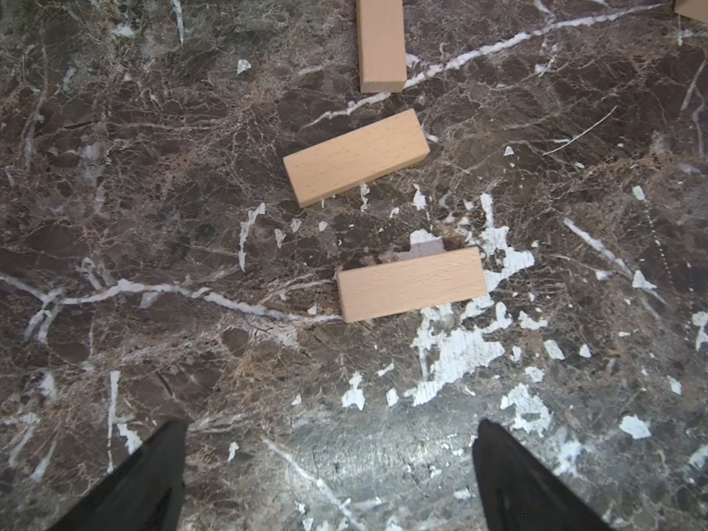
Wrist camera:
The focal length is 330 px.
Now find how far the spot at pixel (321, 62) is from the spot at pixel (625, 63). Measure in cm. No need to be exact. Reply in plain English.
=> roughly 22cm
Now find how far the spot at pixel (249, 352) is from the spot at pixel (83, 311). Measure in cm. No need to be exact. Reply in plain English.
=> roughly 10cm
Now find how far the spot at pixel (465, 521) is from the spot at pixel (511, 95). Measure in cm. No need to be exact. Reply in plain English.
=> roughly 26cm
More than 10cm between the camera and the spot at pixel (511, 95)?
=> Yep
the depth at the spot at pixel (465, 521)? Measure in cm. No need to be exact. Reply in plain English.
=> It's roughly 21cm from the lens.
